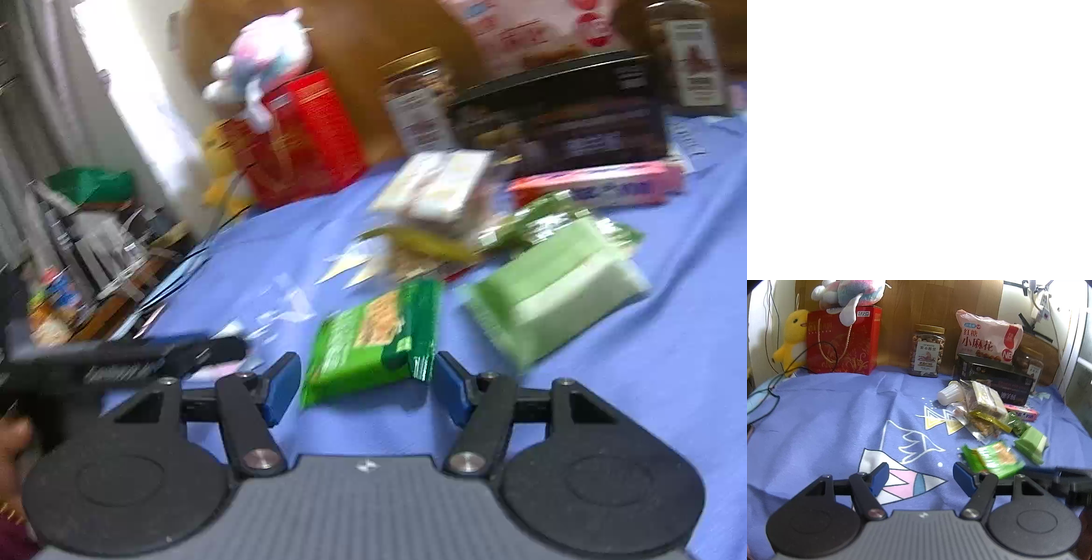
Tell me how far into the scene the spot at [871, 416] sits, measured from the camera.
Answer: 0.245 meters
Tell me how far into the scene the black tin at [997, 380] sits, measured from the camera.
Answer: 0.351 meters
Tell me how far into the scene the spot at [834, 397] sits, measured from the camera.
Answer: 0.279 meters
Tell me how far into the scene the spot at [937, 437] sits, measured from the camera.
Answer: 0.236 meters
